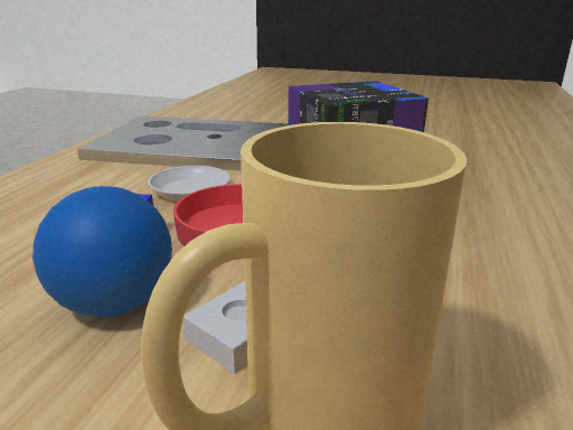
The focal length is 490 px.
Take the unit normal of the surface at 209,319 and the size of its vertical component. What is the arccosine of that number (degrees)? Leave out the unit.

0

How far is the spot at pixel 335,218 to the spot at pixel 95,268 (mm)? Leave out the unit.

141

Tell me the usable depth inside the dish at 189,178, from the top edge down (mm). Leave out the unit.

9

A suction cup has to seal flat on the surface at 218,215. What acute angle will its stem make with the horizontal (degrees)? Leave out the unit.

90

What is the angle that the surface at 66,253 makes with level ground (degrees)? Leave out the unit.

63

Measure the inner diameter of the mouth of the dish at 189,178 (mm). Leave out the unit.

64

